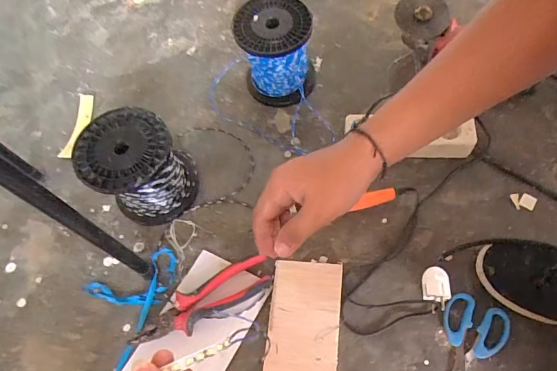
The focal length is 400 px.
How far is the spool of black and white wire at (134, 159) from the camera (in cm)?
57.1
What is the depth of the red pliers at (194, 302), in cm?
54.0
